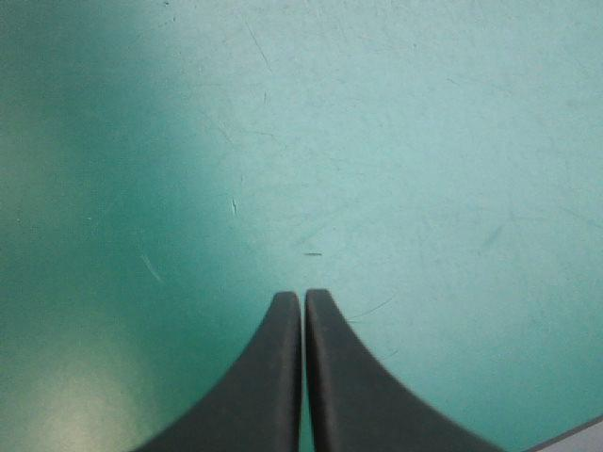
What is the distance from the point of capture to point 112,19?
292 mm

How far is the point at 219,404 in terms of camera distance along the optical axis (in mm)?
70

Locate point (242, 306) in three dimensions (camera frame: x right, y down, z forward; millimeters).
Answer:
(-30, 56, 251)

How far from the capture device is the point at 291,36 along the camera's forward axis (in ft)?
0.963

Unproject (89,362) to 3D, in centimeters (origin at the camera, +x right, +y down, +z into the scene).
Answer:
(-10.7, 8.2, 24.2)

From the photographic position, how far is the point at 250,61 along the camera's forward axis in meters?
0.288

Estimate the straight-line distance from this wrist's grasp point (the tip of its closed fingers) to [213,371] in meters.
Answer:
0.142

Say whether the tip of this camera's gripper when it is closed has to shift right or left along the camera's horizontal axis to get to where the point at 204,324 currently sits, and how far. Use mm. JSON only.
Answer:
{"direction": "left", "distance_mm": 51}

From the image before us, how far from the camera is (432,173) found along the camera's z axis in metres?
0.274

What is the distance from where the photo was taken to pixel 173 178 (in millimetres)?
268

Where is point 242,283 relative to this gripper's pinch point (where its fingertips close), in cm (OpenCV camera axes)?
(-3.2, 1.3, 13.4)

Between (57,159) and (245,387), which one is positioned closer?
(245,387)

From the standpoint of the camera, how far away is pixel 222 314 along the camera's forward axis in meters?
0.250

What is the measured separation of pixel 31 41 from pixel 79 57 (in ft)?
0.103

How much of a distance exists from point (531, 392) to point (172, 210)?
21.5cm

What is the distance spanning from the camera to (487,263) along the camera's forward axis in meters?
0.261

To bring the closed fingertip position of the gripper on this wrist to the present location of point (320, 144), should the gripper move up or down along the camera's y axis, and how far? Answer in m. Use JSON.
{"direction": "up", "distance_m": 0.066}

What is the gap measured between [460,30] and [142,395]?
0.926 feet

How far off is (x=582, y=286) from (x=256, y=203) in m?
0.186

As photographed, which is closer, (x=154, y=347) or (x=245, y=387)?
(x=245, y=387)

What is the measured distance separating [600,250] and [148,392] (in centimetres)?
25.7

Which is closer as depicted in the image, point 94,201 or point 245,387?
point 245,387

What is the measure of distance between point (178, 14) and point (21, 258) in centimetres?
17.1

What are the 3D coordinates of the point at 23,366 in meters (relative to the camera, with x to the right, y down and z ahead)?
(-0.140, 0.084, 0.240)

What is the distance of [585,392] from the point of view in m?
0.245
